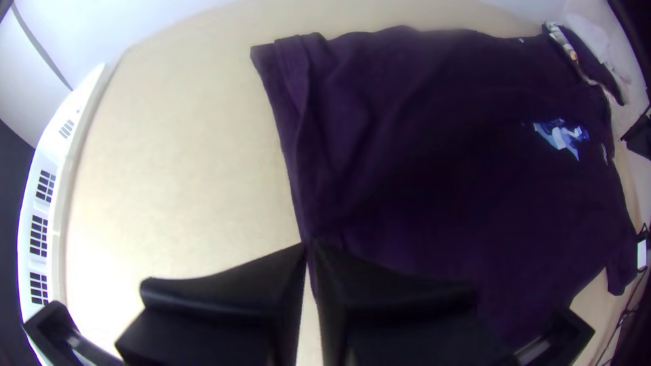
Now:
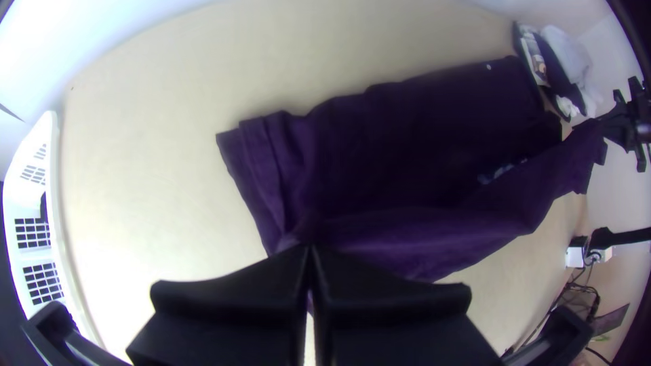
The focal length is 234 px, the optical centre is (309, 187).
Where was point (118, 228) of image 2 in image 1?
[127, 144]
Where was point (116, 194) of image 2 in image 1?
[139, 115]
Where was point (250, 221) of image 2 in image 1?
[270, 128]
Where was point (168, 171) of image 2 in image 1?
[196, 91]
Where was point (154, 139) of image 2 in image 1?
[192, 70]
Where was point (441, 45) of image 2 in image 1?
[473, 25]
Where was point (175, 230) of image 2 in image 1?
[183, 139]
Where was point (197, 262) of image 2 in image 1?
[193, 173]
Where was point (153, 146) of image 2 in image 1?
[189, 75]
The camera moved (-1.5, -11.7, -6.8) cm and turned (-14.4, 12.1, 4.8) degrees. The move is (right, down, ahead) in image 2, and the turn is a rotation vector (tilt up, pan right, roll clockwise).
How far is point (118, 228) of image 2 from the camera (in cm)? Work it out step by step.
Match in image 1: (127, 144)
Lens distortion: too large to triangulate
Depth by eye ≈ 20.1 cm
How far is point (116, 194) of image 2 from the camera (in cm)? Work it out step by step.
Match in image 1: (139, 115)
Lens distortion: too large to triangulate
Depth by eye ≈ 20.5 cm
